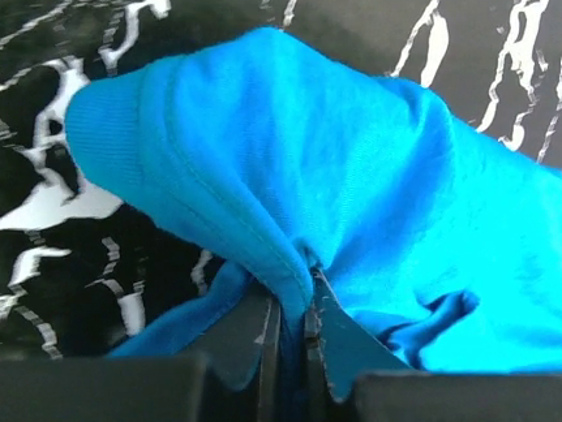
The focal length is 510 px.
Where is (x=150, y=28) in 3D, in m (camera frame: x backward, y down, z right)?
(-0.131, -0.047, -0.033)

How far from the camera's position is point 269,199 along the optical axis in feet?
0.388

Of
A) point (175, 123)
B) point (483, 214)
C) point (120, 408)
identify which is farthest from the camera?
point (483, 214)

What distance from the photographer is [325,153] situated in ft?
0.414

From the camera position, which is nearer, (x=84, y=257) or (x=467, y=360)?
(x=84, y=257)

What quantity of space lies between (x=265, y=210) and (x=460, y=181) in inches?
3.18

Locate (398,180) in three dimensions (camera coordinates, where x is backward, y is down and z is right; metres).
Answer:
(-0.141, -0.009, 0.033)

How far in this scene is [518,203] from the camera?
0.192m

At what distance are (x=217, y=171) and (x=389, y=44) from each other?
9.8 centimetres

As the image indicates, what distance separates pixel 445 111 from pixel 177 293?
3.73 inches

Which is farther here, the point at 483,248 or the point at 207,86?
the point at 483,248

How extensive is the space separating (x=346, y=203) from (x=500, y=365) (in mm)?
128

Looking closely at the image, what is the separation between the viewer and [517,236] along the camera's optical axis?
0.642ft

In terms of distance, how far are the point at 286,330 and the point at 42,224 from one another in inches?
2.66

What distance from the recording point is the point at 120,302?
14.3 centimetres

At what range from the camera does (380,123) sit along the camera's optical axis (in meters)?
0.134

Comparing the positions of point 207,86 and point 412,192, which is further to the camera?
point 412,192

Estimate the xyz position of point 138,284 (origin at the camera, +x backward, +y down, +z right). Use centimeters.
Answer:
(-14.4, 2.1, -4.0)

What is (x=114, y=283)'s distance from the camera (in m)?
0.140

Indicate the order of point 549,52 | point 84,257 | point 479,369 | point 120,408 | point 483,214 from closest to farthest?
point 120,408 < point 84,257 < point 483,214 < point 479,369 < point 549,52

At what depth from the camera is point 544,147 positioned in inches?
9.48

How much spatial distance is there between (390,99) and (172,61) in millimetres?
59

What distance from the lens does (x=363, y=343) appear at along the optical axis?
0.086 m
